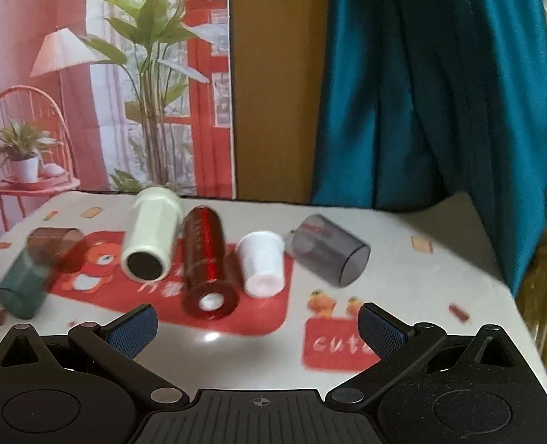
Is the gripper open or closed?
It's open.
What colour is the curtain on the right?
The curtain is teal.
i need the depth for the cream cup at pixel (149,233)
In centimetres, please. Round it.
around 39 cm
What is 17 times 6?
17 times 6 is 102.
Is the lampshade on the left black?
No, the lampshade is a pale white or cream, not black.
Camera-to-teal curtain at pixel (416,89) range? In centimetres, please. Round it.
around 40 cm
